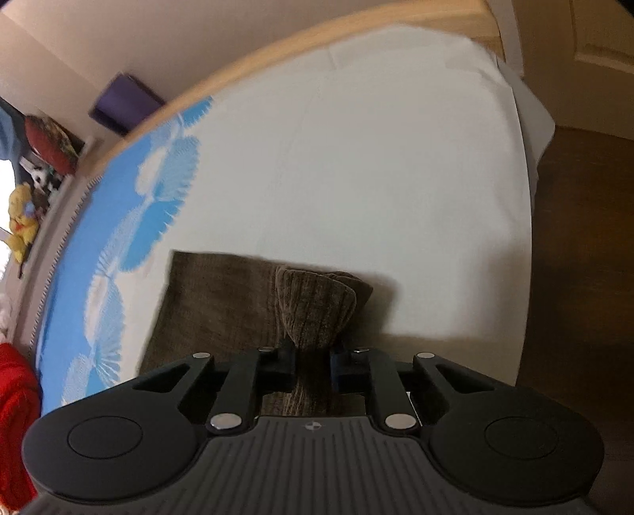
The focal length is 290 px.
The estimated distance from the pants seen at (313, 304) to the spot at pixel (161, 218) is 0.331 metres.
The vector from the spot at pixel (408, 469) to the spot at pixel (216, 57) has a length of 1.020 metres.
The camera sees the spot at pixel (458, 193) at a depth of 0.164 metres.
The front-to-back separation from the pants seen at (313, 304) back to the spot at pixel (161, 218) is 0.237 metres.
